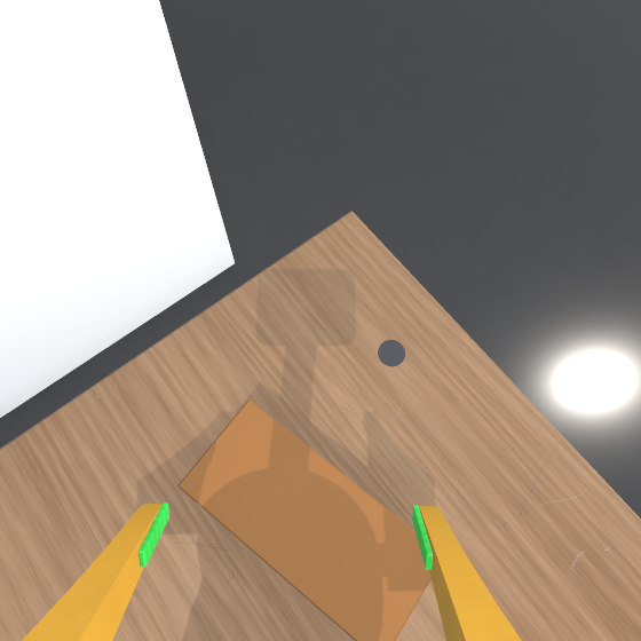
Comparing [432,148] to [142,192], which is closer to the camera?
[142,192]

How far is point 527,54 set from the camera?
4.520ft

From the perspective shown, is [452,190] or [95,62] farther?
[452,190]

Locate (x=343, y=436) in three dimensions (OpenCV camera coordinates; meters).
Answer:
(0.017, 0.086, 0.327)

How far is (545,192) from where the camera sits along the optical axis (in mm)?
1203

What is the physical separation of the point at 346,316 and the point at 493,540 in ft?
0.632

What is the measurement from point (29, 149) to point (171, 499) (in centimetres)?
46.2

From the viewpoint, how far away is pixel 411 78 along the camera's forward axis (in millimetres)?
1320

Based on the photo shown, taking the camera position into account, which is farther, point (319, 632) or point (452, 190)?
point (452, 190)

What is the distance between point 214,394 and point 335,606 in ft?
0.553

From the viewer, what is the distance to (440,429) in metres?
0.332

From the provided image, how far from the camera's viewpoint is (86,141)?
22.26 inches

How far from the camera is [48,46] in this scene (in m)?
0.454

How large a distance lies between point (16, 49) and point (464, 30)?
1386 millimetres

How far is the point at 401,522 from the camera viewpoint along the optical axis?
0.229 meters

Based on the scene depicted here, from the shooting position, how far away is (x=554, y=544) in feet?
1.015

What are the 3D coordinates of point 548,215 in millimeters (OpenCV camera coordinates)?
(608, -279, 1178)
